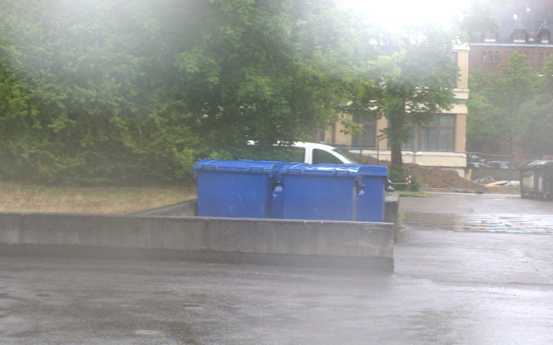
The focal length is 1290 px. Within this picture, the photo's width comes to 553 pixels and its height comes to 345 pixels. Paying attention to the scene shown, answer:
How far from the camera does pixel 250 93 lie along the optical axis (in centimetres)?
2403

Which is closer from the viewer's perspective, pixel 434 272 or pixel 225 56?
pixel 434 272

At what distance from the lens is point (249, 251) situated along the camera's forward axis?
49.5 ft

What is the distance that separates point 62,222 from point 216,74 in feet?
29.7

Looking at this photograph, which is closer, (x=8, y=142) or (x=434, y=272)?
(x=434, y=272)

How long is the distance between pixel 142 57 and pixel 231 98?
247cm

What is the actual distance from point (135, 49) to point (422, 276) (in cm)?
976

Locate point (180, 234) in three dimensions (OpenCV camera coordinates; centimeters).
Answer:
(-113, 73, 1514)

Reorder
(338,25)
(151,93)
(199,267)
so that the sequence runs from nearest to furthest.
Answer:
(199,267), (151,93), (338,25)

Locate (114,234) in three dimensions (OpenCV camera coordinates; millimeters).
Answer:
(-1921, 737, 15244)

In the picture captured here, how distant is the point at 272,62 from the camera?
2697cm

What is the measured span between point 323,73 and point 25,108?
553cm

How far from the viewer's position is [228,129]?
27261 mm

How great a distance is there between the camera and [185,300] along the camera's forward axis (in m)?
12.8

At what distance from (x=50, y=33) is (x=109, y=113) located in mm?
1885

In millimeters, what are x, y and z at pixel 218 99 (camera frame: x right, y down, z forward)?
(-1136, -1409, 25175)

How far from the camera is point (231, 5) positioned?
76.7 feet

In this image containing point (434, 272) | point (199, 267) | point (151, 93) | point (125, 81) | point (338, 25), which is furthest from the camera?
point (338, 25)

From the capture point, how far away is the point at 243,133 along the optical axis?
25.3 meters

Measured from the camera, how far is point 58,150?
2391 cm

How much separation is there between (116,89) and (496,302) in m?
11.4

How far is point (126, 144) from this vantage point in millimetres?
24427
